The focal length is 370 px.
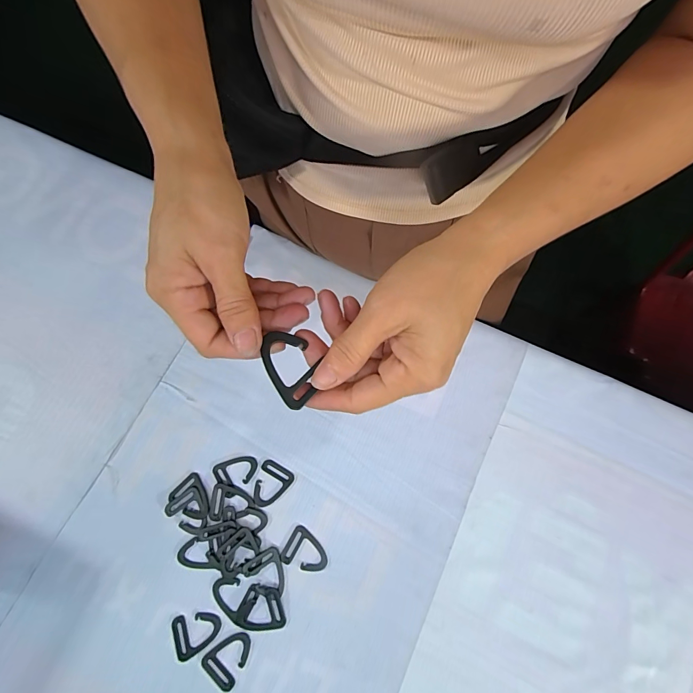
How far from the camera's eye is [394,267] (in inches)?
7.60

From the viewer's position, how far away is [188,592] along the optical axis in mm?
363

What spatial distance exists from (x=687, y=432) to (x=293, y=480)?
1.396 feet

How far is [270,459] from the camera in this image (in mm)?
394

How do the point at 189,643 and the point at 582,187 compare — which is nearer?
the point at 582,187

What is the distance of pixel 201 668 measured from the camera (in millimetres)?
344

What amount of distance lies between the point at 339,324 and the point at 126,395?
307mm

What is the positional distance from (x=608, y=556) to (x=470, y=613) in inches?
5.97

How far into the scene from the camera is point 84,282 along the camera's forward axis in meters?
0.443

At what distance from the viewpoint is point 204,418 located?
40.7cm

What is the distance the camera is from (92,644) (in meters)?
0.349

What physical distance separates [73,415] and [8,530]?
0.121 meters

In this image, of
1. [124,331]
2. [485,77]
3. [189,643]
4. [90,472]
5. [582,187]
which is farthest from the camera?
[124,331]

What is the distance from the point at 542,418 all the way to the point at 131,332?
470mm

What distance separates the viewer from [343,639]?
0.352m

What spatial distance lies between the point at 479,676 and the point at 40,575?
0.429 metres

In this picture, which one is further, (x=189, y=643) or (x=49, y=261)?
(x=49, y=261)

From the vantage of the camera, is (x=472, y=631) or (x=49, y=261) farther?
(x=49, y=261)

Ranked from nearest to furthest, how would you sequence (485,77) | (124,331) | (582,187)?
(582,187), (485,77), (124,331)

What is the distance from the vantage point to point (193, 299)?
199mm

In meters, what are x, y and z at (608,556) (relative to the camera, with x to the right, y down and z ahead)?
(0.262, 0.209, 0.371)

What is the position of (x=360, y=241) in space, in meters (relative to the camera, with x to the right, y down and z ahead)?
(0.013, -0.097, 0.343)

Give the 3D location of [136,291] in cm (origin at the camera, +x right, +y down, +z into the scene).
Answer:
(-24.8, -6.5, 43.9)
